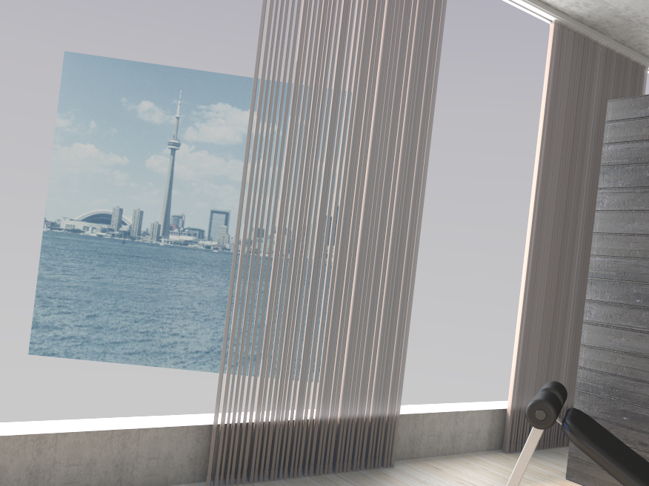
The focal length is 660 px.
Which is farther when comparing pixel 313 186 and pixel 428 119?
pixel 428 119

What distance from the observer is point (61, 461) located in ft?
8.52

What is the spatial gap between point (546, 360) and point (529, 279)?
1.86 ft

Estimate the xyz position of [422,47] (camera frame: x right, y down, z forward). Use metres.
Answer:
(0.52, -1.04, 3.51)

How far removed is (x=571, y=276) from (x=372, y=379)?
1.76 m

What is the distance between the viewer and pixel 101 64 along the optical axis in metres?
32.1

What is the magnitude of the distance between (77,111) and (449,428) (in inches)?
1247

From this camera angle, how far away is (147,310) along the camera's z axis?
105 ft

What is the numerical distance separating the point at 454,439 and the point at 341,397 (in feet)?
3.17

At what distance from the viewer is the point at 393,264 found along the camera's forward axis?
136 inches

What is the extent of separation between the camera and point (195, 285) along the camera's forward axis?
3226 cm

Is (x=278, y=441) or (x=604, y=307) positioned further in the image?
(x=604, y=307)

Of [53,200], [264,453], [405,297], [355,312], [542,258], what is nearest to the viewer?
[264,453]

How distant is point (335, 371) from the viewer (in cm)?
327

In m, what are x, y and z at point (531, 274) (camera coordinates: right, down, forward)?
(1.30, 0.20, 4.10)

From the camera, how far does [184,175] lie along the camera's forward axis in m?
32.3

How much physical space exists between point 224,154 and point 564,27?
29228 millimetres

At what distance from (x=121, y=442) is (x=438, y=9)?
2674mm

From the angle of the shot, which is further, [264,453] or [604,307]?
[604,307]

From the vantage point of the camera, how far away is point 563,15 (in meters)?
4.11

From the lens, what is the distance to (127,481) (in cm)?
275

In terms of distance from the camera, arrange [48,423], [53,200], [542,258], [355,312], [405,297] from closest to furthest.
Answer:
1. [48,423]
2. [355,312]
3. [405,297]
4. [542,258]
5. [53,200]

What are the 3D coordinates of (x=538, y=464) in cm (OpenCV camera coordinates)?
(128, 132, 387)
